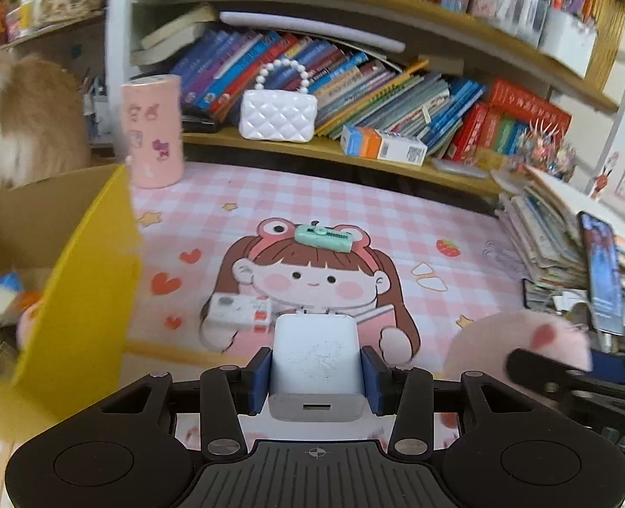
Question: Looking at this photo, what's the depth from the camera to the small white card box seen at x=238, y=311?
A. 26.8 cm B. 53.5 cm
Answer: A

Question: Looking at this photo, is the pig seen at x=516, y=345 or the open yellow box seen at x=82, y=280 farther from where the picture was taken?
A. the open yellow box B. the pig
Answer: A

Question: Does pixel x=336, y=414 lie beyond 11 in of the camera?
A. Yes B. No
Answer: B

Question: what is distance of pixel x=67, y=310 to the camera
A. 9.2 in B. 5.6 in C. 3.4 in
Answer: B

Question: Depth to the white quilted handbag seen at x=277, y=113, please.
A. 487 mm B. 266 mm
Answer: A

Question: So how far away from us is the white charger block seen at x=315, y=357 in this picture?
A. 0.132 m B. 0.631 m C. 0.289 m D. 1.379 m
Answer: A

